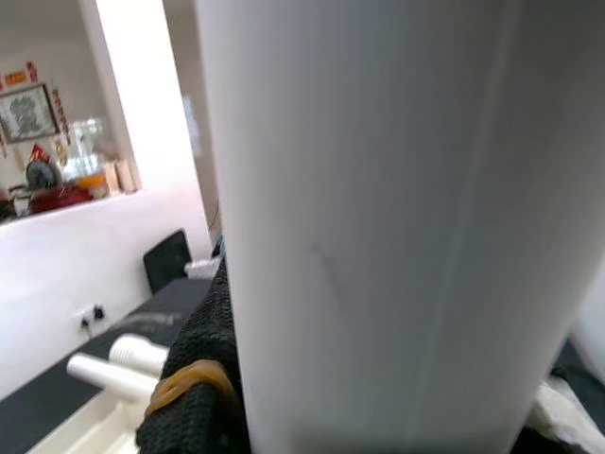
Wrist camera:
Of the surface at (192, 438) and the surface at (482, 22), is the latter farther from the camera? no
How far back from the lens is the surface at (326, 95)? 1.8 inches
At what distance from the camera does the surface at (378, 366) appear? 2.3 inches
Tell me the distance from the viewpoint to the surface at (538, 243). 2.0 inches
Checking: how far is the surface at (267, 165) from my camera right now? 2.0 inches
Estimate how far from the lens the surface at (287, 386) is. 2.5 inches
